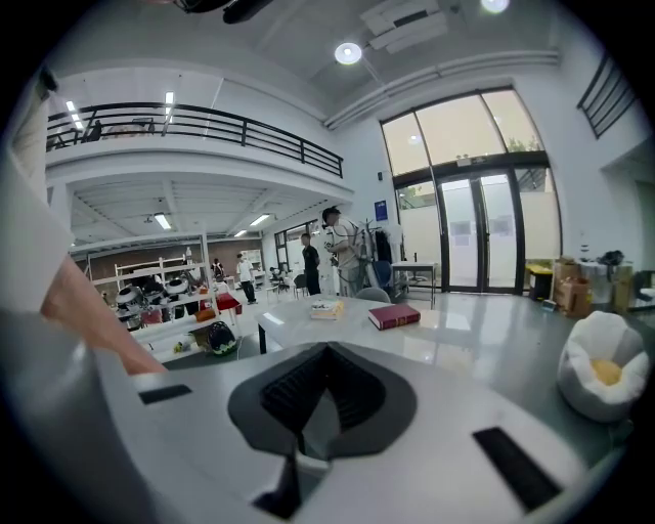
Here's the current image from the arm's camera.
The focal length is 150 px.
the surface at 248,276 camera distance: 4.25m
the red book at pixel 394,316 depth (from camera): 0.70m
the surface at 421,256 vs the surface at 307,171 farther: The surface at 421,256
